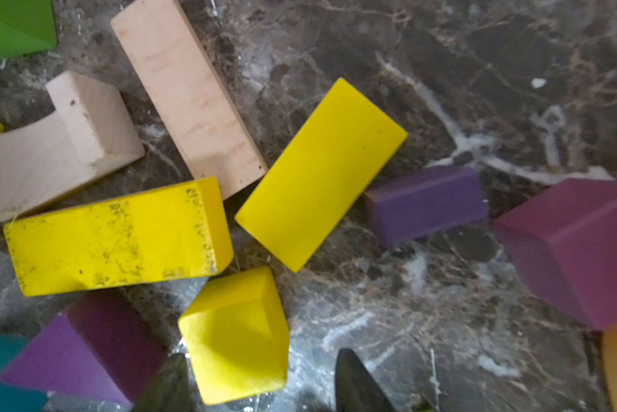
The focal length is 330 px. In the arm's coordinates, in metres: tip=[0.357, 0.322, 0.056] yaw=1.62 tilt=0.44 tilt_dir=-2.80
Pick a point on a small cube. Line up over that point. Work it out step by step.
Small cube: pixel (235, 334)
Spot straight below the gripper: (267, 348)
Gap right in the picture ≈ -0.011 m
Gap up in the picture ≈ 0.004 m
Picture right, in the arm's axes = (cos(yaw), sin(yaw)) = (cos(1.62), sin(1.62)) = (-0.049, 0.999)
Picture up, in the arm's axes = (-sin(yaw), cos(yaw)) = (-0.999, -0.049)
Move = gap right × picture right + gap up × picture up = -0.011 × (-0.049, 0.999) + 0.004 × (-0.999, -0.049) = (-0.003, -0.011) m
Target = tip + move = (0.357, 0.322) + (-0.003, -0.011) = (0.354, 0.311) m
Length of the move = √((-0.003)² + (-0.011)²) = 0.011 m
Lined up before moving (within 0.02 m)? 0.011 < 0.02, so yes
